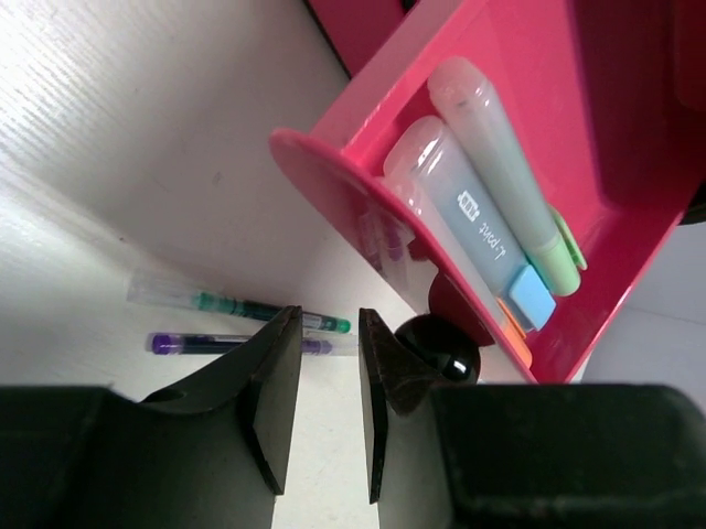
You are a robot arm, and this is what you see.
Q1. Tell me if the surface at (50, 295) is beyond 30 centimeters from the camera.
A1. no

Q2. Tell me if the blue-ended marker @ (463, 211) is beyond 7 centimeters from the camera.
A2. yes

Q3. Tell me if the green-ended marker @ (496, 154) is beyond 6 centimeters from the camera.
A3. yes

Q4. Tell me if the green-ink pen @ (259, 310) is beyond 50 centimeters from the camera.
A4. no

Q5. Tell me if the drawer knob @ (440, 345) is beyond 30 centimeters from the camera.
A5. no

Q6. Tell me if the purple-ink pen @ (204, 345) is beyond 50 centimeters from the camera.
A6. no

